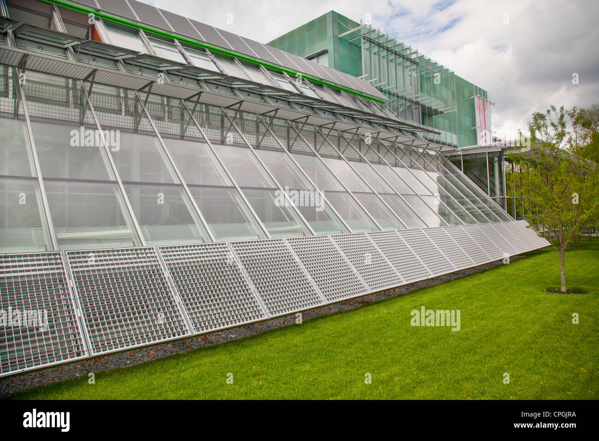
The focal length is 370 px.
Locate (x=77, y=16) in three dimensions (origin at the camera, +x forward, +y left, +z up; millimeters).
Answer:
(10234, 6086, 5593)

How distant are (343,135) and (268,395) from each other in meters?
11.9

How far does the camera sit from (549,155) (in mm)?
11586

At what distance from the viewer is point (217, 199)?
8.84 m

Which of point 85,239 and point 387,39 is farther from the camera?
point 387,39

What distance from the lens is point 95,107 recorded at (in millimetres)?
8641

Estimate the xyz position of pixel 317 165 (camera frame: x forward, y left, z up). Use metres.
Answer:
(12.46, -0.61, 1.84)

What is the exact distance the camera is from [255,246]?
7.68m

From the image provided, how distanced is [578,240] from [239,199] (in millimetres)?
24384

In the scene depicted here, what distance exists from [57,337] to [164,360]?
1421 mm

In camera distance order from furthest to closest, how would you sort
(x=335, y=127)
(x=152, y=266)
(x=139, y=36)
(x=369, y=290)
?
1. (x=335, y=127)
2. (x=139, y=36)
3. (x=369, y=290)
4. (x=152, y=266)

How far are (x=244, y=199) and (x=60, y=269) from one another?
4322mm

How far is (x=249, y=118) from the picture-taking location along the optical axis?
11.7 meters

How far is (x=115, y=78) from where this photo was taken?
873 cm

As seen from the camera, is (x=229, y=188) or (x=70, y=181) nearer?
(x=70, y=181)

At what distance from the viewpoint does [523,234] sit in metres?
17.6

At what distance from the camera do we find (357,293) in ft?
25.8

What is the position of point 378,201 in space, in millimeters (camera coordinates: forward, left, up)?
(12578, -2664, 629)

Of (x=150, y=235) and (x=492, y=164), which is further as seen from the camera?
(x=492, y=164)

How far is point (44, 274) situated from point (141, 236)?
1.71 meters

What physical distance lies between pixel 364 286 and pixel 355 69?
18.5 meters

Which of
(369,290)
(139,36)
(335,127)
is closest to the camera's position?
(369,290)
